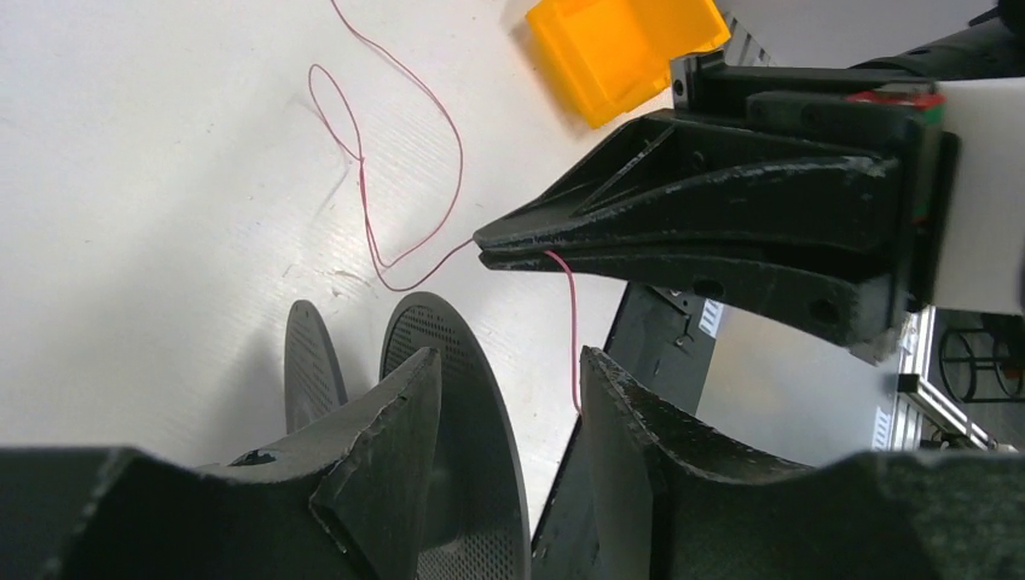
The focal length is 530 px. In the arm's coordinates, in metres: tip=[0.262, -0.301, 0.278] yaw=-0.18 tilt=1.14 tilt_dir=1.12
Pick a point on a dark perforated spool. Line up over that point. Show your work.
Dark perforated spool: at (481, 555)
Where the gripper would land: (332, 384)
Offset right in the image ≈ 0.042 m
Offset up in the image ≈ -0.082 m
Image right, in the arm's axes = (cos(yaw), sin(yaw)) = (cos(-0.18), sin(-0.18)) = (0.984, -0.179)
Image up, in the arm's axes = (-sin(yaw), cos(yaw)) = (0.179, 0.984)
Move = offset right × image right + offset up × image up = 0.042 × (0.984, -0.179) + (-0.082) × (0.179, 0.984) = (0.027, -0.088) m
Goal = tip + move = (0.262, -0.301) + (0.027, -0.088) = (0.289, -0.389) m
Distance to move = √(0.027² + (-0.088)²) = 0.092 m
Lined up before the move (within 0.02 m)? 0.092 ≥ 0.02, so no
